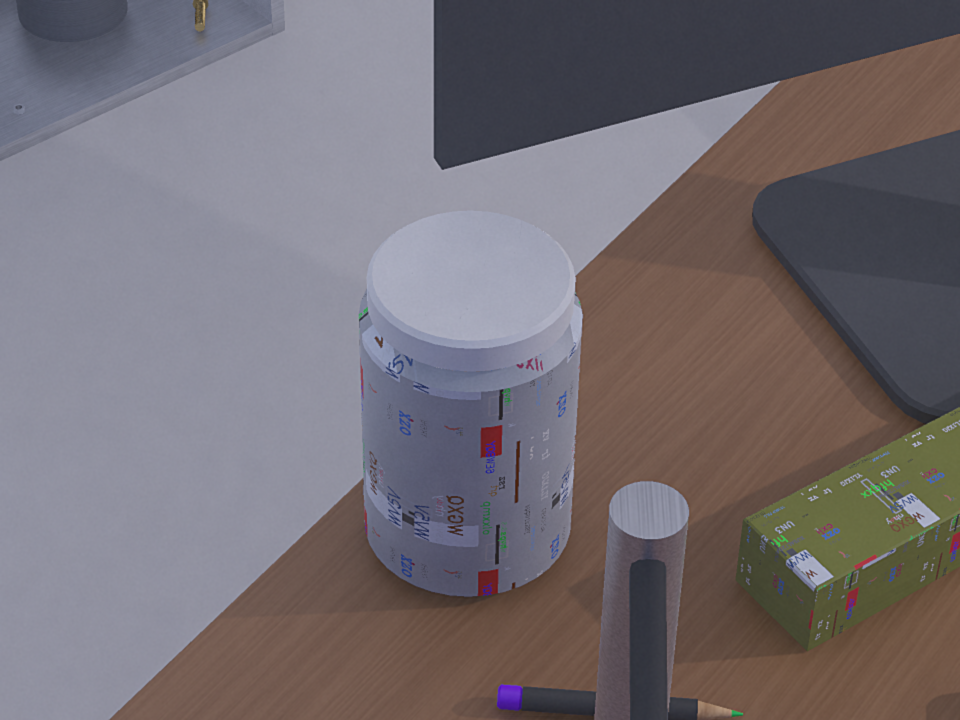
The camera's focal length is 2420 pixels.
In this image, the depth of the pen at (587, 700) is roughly 89.4 cm.
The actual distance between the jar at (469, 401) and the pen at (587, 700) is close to 12.3 cm.
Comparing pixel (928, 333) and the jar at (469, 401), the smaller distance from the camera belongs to the jar at (469, 401).
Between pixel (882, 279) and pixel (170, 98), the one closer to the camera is pixel (882, 279).
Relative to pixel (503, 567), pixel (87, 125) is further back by 134.4 cm.
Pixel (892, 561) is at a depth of 92.0 cm.
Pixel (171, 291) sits 210.0 cm from the camera.
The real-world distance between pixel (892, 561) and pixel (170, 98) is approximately 149.0 cm.
